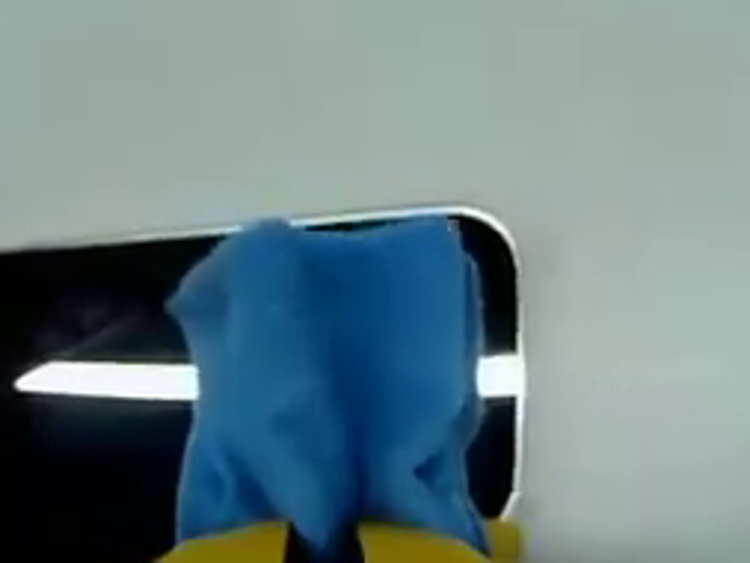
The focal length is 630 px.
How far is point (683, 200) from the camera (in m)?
0.13
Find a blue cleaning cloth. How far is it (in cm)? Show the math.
Position in the image: (333, 342)
Edge pixels: (198, 389), (474, 383)
Size in the image = sqrt((474 - 198)^2 + (389 - 383)^2) = 276 px
True size ≈ 5.5 cm
Depth = focal length * true size / size in the image = 630 * 5.5 / 276 = 12.6 cm
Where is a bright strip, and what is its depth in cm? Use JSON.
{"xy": [63, 377], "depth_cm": 18.5}
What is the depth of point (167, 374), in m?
0.17
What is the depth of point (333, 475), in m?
0.11
